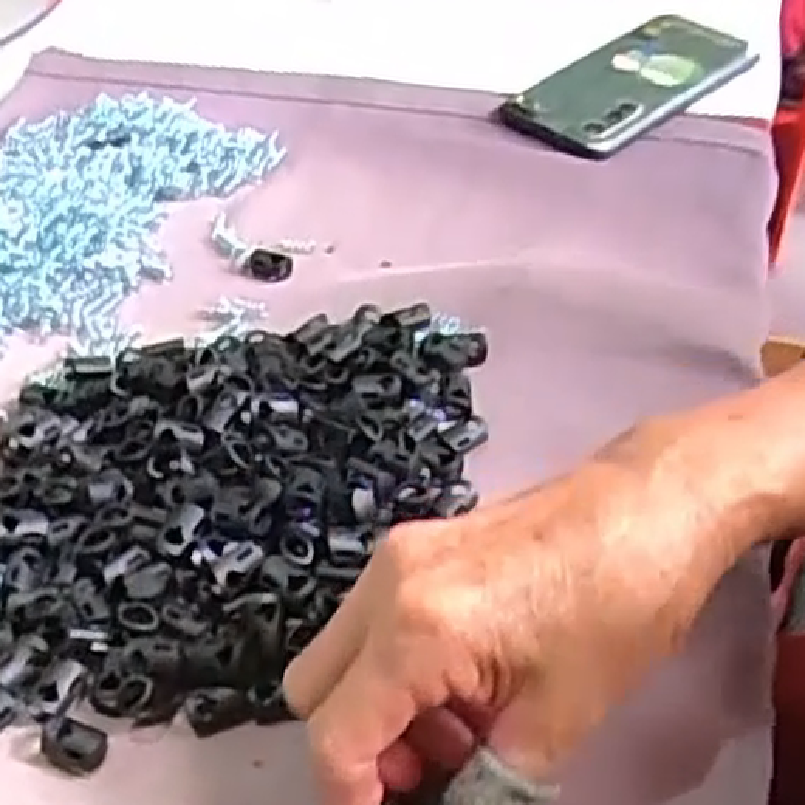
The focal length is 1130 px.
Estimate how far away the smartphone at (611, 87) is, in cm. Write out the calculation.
Edge pixels: (497, 114), (756, 56)
Actual size across the view ~ 15.7 cm
Size in pixels = sqrt((756 - 497)**2 + (114 - 56)**2) = 265 px
Depth = focal length * actual size / size in pixels = 1130 * 15.7 / 265 = 66.9 cm
